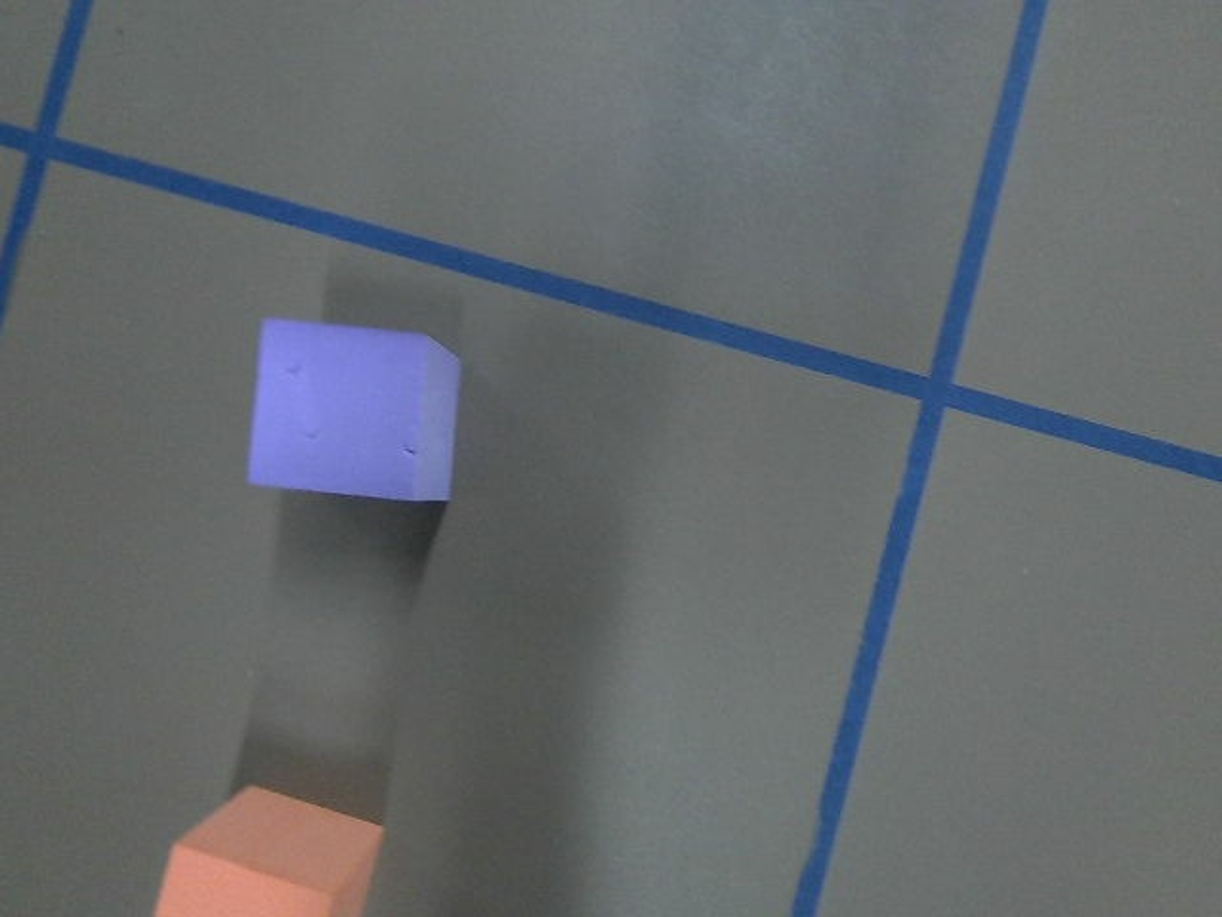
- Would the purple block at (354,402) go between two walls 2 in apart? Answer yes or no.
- no
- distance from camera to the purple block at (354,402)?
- 319 mm
